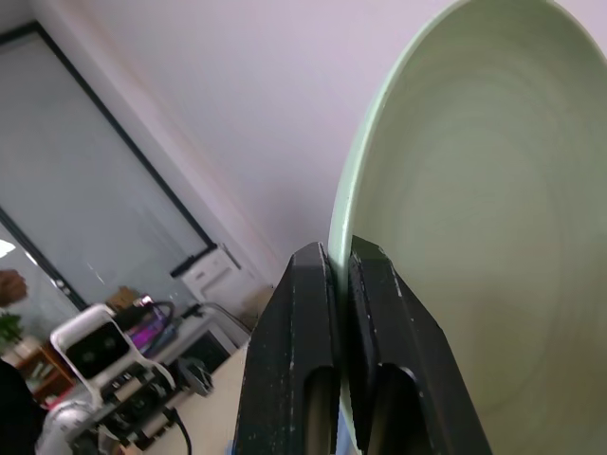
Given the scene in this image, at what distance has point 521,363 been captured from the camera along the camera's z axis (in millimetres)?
149

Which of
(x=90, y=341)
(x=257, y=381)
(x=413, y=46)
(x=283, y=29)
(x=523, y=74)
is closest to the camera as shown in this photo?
(x=257, y=381)

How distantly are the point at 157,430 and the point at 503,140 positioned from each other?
1.029ft

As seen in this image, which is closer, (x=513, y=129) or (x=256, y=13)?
(x=513, y=129)

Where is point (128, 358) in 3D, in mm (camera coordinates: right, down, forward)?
(-144, 111, 311)

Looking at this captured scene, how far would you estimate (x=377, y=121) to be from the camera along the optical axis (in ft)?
0.27

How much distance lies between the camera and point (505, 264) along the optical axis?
0.482 feet

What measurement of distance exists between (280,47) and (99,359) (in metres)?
0.82

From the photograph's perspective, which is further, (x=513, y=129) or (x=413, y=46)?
(x=513, y=129)

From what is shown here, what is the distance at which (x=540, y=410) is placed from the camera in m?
0.14

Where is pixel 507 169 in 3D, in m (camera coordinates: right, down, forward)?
(0.082, -0.023, 0.146)

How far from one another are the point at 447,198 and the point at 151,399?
0.926ft

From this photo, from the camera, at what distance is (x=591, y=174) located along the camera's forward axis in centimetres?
16.3

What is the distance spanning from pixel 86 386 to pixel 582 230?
1.167 ft

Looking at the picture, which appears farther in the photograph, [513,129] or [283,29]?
[283,29]

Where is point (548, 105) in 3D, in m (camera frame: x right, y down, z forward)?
(0.101, -0.049, 0.150)

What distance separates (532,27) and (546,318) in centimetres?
11.5

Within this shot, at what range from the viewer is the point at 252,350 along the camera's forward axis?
2.51 inches

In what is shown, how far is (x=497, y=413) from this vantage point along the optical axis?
136 millimetres

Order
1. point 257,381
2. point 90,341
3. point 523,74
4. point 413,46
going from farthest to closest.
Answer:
point 90,341
point 523,74
point 413,46
point 257,381

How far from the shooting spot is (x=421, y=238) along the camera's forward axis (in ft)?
0.41

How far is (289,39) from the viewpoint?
34.10 inches

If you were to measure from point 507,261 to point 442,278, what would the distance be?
0.04 m
